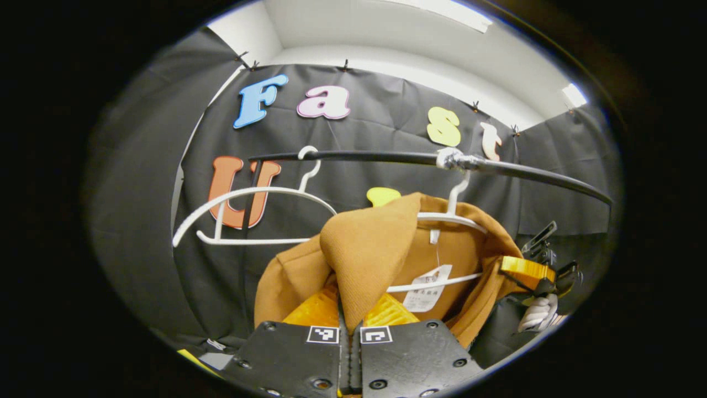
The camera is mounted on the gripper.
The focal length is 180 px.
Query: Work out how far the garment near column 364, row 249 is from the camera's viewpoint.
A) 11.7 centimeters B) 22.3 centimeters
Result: A) 11.7 centimeters
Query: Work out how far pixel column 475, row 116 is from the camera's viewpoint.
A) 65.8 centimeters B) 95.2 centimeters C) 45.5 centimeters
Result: A) 65.8 centimeters
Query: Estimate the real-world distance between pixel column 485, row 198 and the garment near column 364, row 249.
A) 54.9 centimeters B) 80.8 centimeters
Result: B) 80.8 centimeters
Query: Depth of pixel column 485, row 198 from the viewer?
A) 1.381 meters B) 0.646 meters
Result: B) 0.646 meters
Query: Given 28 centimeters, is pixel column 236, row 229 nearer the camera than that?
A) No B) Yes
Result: A) No
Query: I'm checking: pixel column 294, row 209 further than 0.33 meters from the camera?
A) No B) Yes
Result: B) Yes
